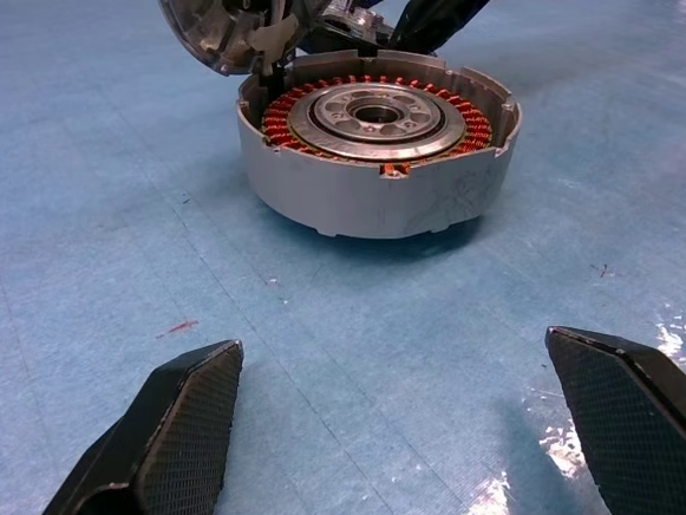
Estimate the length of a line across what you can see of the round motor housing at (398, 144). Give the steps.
True size ≈ 8.1 cm
Endpoints: (241, 144), (514, 144)
Size in the image = 514 − 241 = 273 px
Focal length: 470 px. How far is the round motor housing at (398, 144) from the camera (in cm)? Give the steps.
Distance = focal length × true size / size in the image = 470 × 8.1 / 273 = 13.9 cm
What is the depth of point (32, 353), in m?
0.113
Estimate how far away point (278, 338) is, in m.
0.120
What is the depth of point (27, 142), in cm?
18.5
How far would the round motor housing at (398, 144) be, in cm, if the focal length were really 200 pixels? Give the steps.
Distance = focal length × true size / size in the image = 200 × 8.1 / 273 = 5.9 cm
